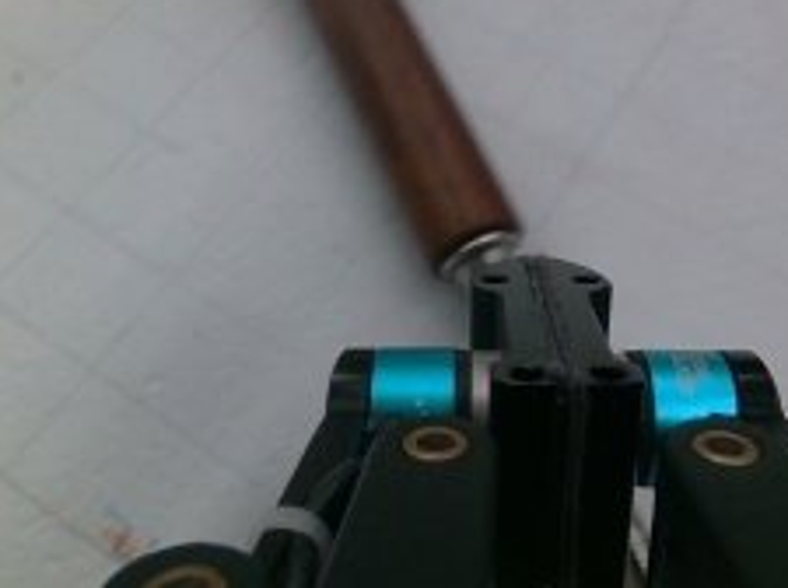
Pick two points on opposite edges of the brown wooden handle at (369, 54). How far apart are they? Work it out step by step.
Real size ≈ 1.5 cm
Opposite edges: (342, 68), (414, 32)
Size in the image = √((414 - 342)² + (68 - 32)²) = 80 px
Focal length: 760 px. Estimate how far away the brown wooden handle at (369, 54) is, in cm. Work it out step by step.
Depth = focal length × real size / size in the image = 760 × 1.5 / 80 = 14.2 cm
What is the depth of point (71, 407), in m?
0.118
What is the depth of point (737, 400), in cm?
7.7
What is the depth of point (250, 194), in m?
0.137
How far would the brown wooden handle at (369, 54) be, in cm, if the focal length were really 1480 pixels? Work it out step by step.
Depth = focal length × real size / size in the image = 1480 × 1.5 / 80 = 27.8 cm
